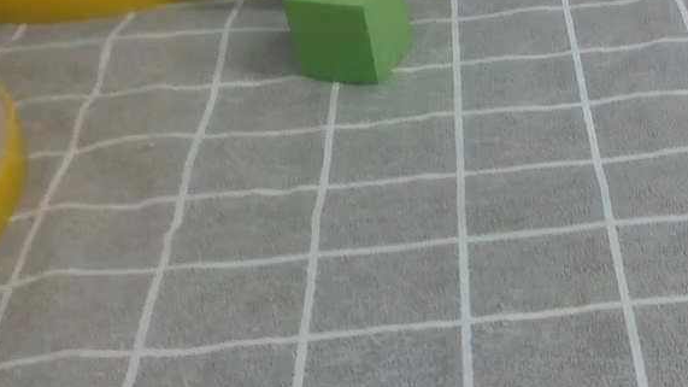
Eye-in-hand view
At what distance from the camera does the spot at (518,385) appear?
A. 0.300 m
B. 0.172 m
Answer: A
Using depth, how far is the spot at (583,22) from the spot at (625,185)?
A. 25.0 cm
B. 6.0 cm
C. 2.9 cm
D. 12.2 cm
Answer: D
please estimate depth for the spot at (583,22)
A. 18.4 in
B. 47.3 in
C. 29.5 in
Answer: A
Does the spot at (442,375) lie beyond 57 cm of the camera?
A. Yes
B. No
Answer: B
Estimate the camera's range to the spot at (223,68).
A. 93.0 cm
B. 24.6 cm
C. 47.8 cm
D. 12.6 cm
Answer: C
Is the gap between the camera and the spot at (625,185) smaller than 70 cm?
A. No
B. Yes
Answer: B
